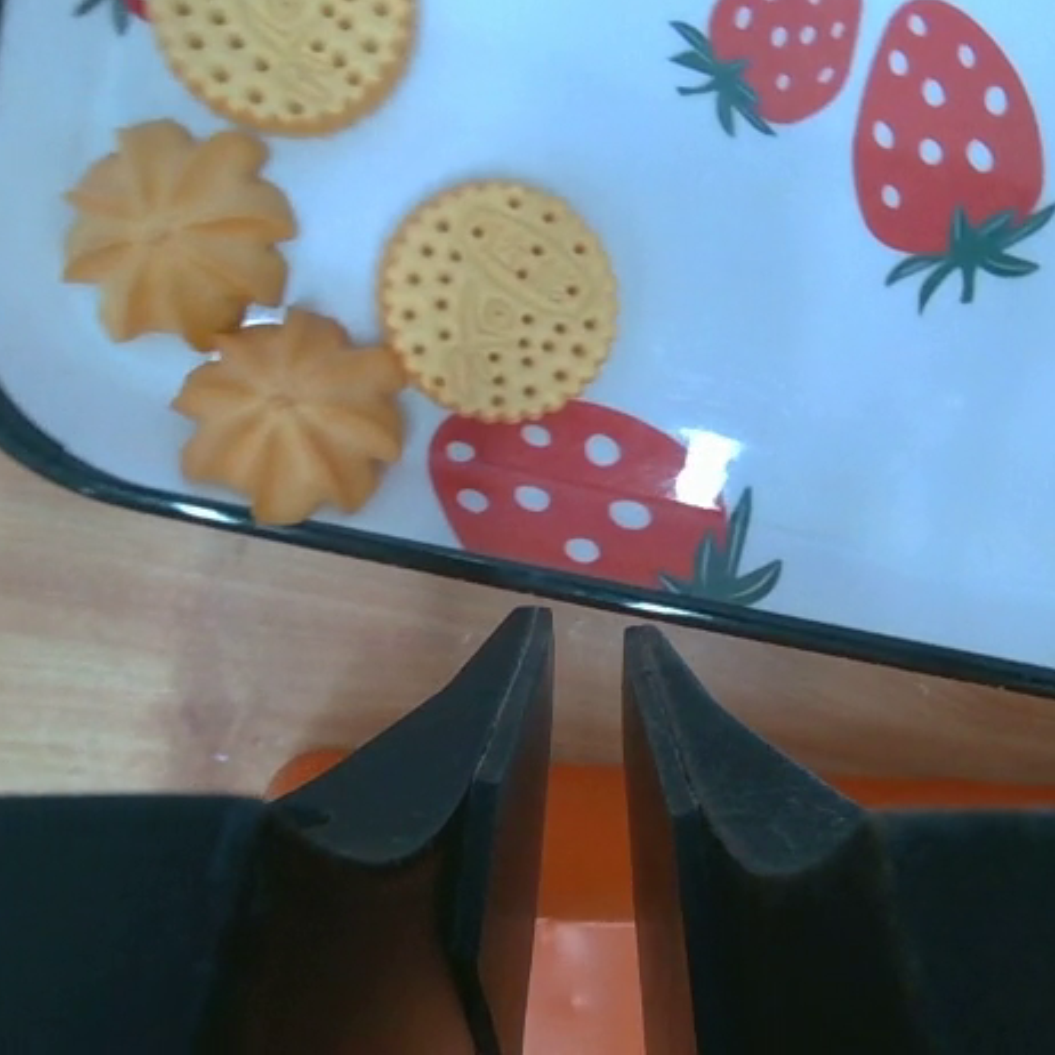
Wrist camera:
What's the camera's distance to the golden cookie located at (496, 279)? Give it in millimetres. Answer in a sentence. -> From the viewpoint of this photo, the golden cookie located at (496, 279) is 196 millimetres away.
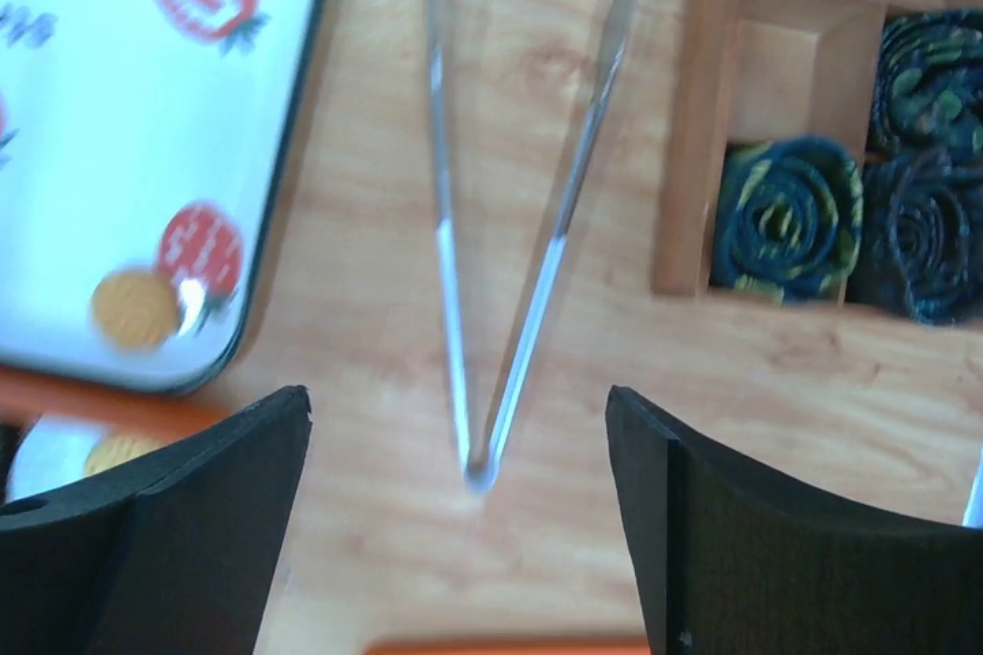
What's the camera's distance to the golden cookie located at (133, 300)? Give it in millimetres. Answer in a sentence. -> From the viewpoint of this photo, the golden cookie located at (133, 300) is 295 millimetres away.
